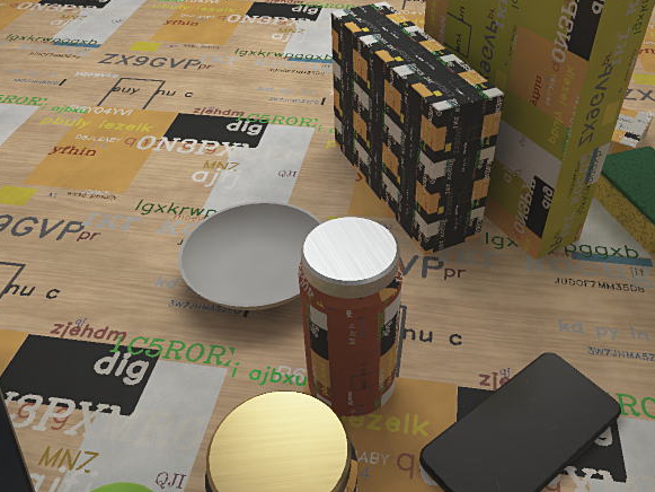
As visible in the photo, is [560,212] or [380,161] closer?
[560,212]

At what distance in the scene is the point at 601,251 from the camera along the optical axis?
1.896ft

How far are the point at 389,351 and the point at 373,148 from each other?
259 millimetres

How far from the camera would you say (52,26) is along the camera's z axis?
3.212 ft

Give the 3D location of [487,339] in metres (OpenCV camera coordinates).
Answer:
(0.131, 0.076, 0.507)

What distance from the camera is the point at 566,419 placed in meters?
0.44

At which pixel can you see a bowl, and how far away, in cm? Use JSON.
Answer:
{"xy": [247, 254], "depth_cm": 58.5}

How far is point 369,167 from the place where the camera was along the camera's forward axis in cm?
64.5

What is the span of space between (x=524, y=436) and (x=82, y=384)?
0.33m

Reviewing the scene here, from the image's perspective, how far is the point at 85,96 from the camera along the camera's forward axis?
0.82 metres

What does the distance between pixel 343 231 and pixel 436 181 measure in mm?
159

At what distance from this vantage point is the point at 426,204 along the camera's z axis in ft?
1.79

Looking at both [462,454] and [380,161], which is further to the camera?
[380,161]

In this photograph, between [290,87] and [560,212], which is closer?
[560,212]

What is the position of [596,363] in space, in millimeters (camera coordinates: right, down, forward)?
(212, 93, 485)

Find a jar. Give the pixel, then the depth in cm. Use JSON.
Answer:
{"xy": [351, 313], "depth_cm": 37.7}

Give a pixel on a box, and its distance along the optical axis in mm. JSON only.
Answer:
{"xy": [414, 123], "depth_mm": 521}

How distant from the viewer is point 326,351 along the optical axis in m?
0.41

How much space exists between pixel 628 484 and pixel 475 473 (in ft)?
0.34

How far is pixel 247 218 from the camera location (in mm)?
600
